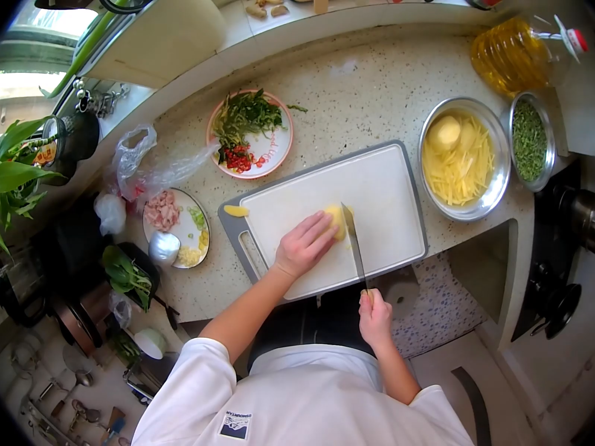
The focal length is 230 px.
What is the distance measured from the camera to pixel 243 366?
607 mm

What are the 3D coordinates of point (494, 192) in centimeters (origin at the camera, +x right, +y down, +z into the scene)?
(42.8, -6.4, 35.9)

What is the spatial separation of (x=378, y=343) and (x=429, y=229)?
28.7 centimetres

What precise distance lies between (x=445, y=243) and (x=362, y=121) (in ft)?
1.179

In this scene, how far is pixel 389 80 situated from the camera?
0.392 m

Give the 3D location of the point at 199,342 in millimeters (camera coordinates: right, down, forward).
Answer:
(-159, 194, 312)

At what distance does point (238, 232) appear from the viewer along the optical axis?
1.672ft

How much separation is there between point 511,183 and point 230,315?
2.533 ft

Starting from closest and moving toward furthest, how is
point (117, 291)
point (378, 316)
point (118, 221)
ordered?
point (378, 316)
point (118, 221)
point (117, 291)

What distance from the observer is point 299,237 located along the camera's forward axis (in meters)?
0.455

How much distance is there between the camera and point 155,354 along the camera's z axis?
0.628m

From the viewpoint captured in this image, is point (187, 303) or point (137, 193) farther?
point (187, 303)

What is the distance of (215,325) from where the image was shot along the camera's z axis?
1.160 ft

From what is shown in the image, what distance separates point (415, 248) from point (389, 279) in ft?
3.381

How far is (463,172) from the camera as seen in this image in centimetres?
38.4

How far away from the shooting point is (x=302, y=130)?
0.445m

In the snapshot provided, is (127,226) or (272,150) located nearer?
(272,150)

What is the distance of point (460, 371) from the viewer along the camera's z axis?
3.983 ft

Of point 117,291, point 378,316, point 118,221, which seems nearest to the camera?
point 378,316

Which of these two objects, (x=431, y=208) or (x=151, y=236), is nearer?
(x=431, y=208)

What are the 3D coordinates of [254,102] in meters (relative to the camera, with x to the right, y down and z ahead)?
(-0.087, -0.239, 0.406)

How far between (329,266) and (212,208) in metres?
0.301

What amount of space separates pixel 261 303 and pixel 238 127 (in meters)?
0.351
